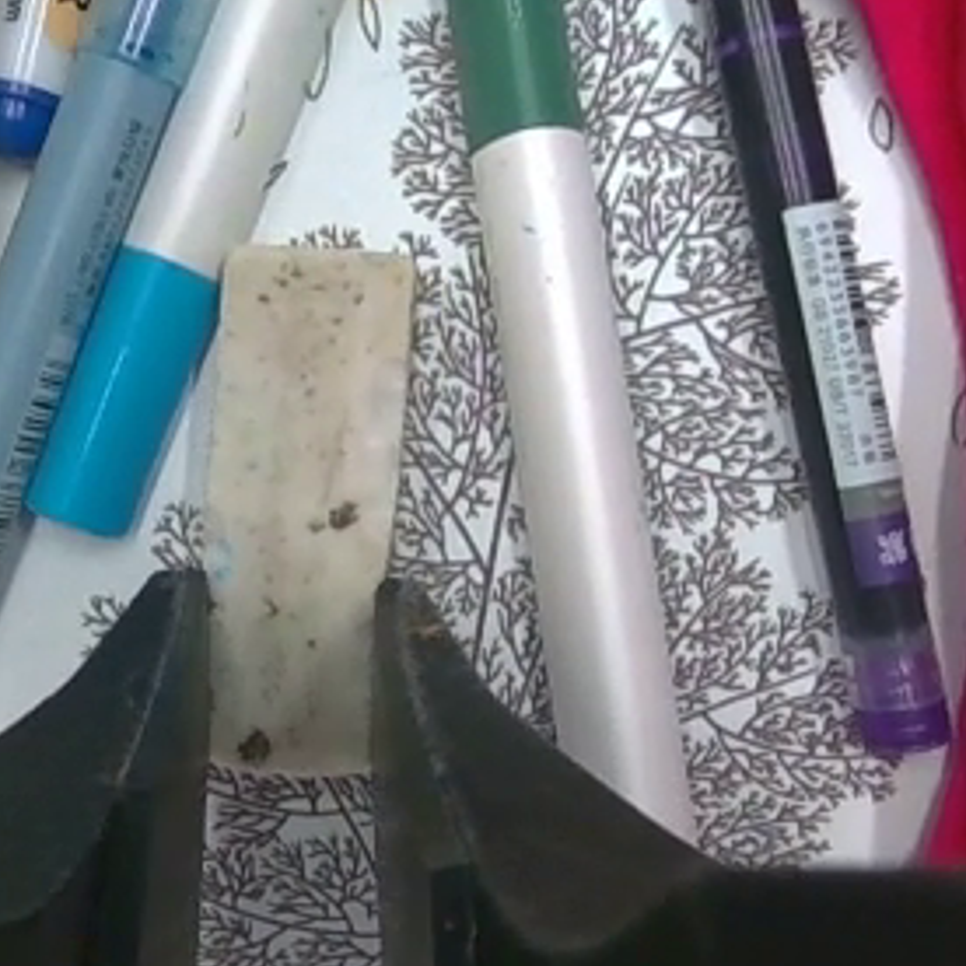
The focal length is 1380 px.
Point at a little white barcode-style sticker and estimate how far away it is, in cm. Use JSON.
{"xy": [824, 246], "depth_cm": 14.2}
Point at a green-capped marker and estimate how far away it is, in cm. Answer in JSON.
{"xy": [603, 638], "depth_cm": 14.3}
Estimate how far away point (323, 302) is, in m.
0.143
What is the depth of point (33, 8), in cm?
14.8
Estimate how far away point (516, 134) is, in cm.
14.4
